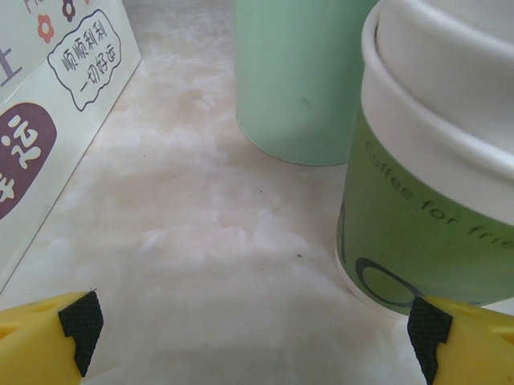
In the gripper's frame, the mint-green straw holder located at 297,80 sits relative to its pointing line, up or down, at fifty-five millimetres up.
In the wrist view, the vertical jog that puts the tool tip in line with the paper bag located at 48,120 is thirty-three millimetres up.
The camera depth at the mint-green straw holder located at 297,80 is one hundred fifty-three millimetres.
To be level with the paper bag located at 48,120, the gripper must still advance one hundred six millimetres.
To center on the paper bag located at 48,120, the arm must translate left.
The left/right displacement of the mint-green straw holder located at 297,80 relative to the tool tip is twenty-one millimetres to the right.
